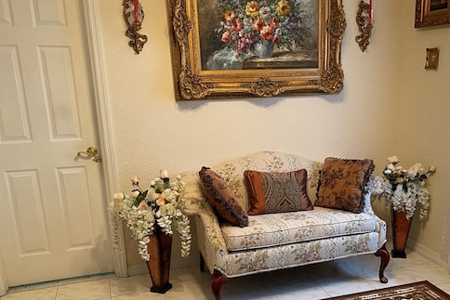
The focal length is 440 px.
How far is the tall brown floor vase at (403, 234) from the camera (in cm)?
369.3
